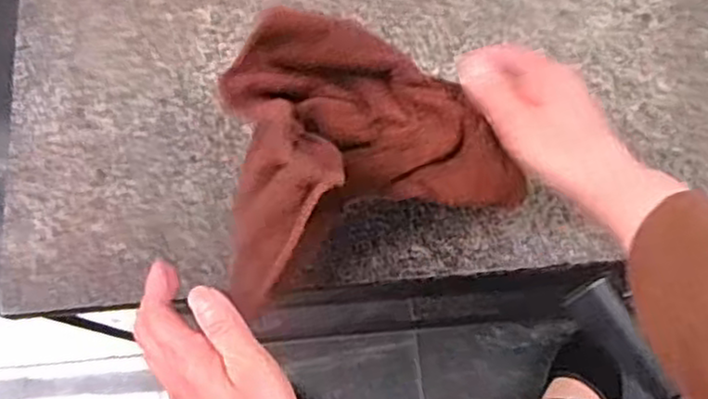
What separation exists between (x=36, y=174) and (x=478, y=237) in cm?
33.6

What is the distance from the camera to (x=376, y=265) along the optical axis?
52.8 centimetres

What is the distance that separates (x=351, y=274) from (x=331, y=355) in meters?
0.41

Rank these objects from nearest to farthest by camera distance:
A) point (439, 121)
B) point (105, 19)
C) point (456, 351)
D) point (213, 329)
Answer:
1. point (213, 329)
2. point (439, 121)
3. point (105, 19)
4. point (456, 351)

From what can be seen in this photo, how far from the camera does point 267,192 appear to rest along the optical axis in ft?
1.44

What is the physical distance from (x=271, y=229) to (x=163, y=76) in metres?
0.20

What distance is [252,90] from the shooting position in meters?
0.44

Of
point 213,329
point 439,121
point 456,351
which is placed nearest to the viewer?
point 213,329

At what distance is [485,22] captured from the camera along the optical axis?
572mm

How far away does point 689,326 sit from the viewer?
329 millimetres

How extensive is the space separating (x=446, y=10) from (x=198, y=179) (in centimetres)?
23.9

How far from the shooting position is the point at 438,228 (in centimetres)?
53.1

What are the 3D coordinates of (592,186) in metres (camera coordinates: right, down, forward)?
(0.124, -0.007, 0.377)

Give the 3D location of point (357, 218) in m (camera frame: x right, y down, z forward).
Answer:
(0.003, 0.014, 0.531)

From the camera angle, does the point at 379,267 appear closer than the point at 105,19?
Yes

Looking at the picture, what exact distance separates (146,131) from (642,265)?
37.3 centimetres

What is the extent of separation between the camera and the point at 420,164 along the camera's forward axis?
43.9cm

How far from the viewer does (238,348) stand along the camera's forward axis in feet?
1.26

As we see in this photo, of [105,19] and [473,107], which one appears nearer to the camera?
[473,107]

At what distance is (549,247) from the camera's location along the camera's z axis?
52.7cm

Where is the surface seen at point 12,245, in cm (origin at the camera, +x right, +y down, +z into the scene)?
(-25.2, 3.4, 53.4)

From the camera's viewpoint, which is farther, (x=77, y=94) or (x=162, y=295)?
(x=77, y=94)

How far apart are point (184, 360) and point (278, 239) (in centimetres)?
9.4
